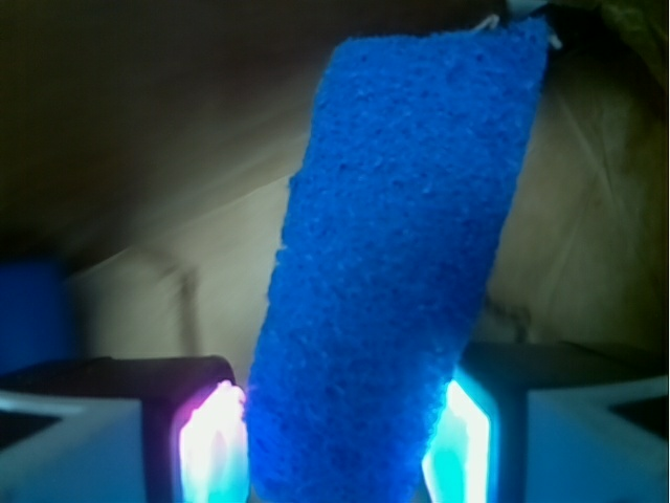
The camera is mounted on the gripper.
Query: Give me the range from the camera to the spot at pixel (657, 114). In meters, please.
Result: 0.092 m.
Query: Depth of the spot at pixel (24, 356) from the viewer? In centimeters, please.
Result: 10.8 cm.
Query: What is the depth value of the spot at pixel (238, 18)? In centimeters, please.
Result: 9.8 cm.
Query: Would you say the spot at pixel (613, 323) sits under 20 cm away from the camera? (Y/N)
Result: Y.
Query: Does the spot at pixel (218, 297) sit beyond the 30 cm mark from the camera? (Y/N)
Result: N.
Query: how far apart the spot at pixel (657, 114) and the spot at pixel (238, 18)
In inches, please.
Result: 5.1 in.
